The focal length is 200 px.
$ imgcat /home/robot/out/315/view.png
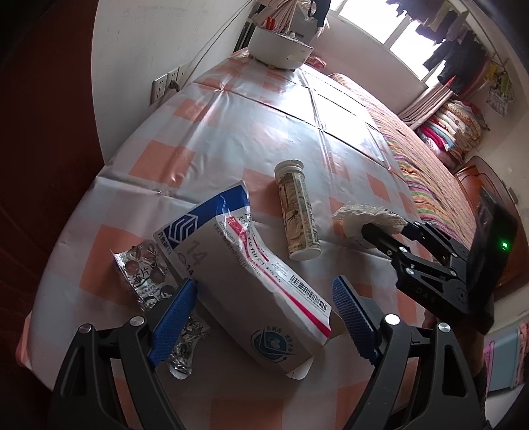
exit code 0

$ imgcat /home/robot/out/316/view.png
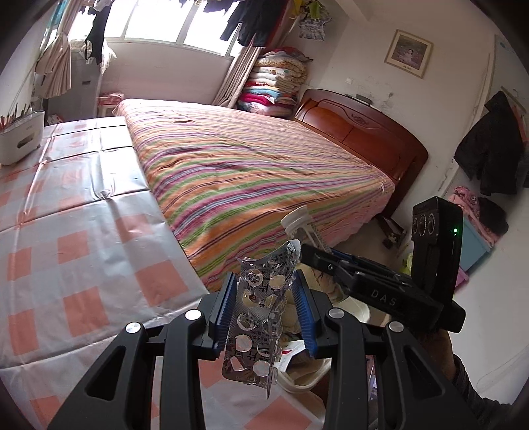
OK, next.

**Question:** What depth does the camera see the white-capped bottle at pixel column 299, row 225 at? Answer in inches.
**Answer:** 8.0

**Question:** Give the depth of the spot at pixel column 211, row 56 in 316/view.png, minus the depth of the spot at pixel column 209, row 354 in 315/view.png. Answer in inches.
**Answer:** 74.1

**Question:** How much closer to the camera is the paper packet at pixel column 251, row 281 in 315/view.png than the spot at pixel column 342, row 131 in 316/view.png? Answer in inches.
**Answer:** 74.5

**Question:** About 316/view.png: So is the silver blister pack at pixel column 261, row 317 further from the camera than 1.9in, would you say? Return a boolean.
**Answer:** true

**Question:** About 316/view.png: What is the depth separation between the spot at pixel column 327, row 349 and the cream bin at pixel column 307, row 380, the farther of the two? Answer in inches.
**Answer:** 4.9

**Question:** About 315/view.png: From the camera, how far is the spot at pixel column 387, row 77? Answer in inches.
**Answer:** 71.0

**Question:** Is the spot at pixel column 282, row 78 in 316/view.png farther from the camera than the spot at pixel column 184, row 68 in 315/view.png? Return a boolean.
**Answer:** true

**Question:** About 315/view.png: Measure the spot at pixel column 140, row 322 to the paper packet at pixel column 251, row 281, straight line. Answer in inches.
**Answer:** 2.5

